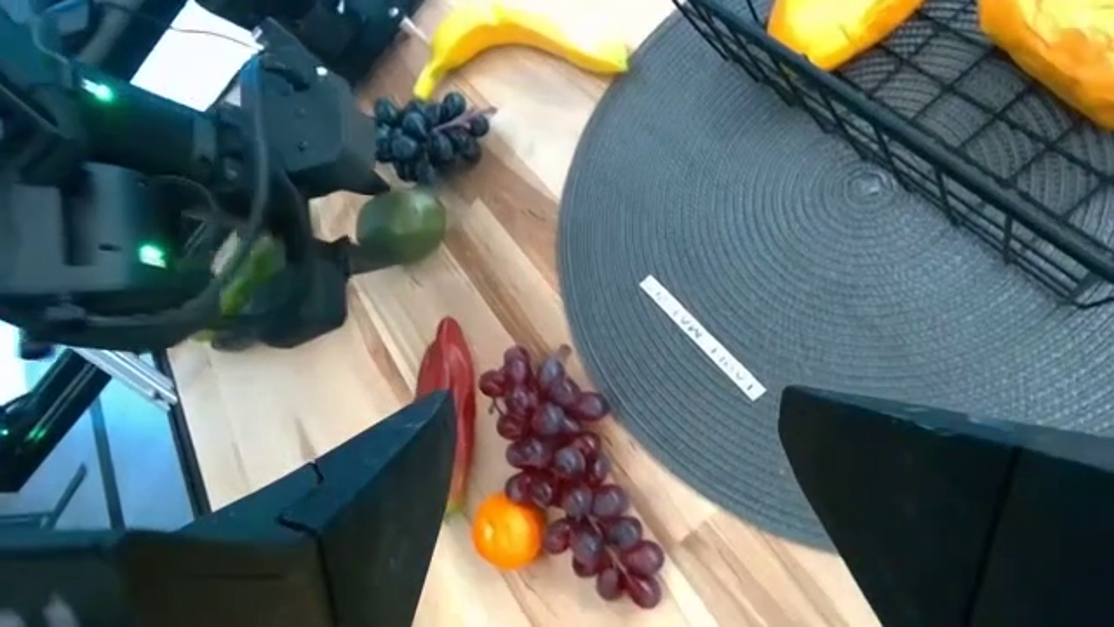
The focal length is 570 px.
The orange fruit @ [509, 525] — how wide is it in reality?
Answer:
4.3 cm
What is the distance between the camera and the green lime @ [401, 223]?
Answer:
41.3 cm
What's the depth to the banana @ [477, 26]?
Answer:
44.6 cm
